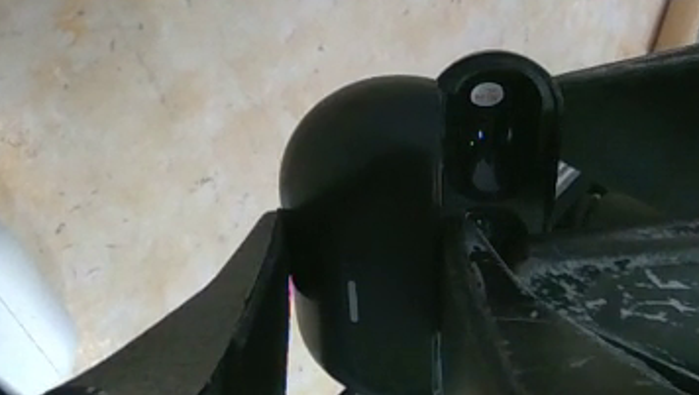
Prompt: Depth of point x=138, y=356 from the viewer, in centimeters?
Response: 8.8 cm

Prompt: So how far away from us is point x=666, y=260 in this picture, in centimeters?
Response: 13.1 cm

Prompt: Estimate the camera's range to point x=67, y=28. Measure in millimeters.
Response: 239 mm

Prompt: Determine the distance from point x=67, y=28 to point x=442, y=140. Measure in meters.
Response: 0.150 m

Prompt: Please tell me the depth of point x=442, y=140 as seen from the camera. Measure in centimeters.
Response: 12.9 cm

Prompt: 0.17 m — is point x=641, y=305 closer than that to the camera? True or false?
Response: true

